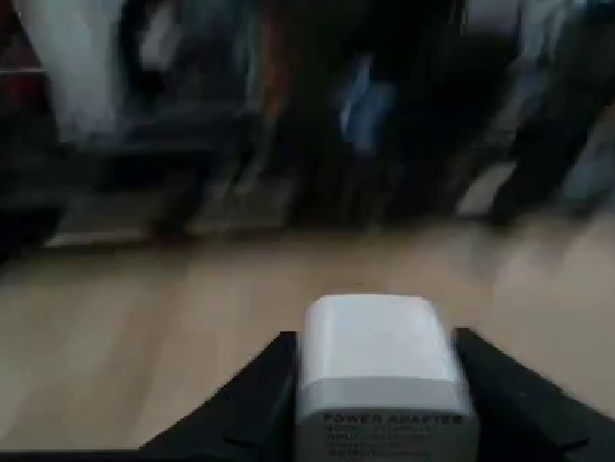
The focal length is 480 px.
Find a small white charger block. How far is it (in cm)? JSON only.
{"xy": [384, 418], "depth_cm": 7.2}
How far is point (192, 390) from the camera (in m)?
0.248
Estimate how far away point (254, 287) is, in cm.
32.8
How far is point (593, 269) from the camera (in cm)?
33.3
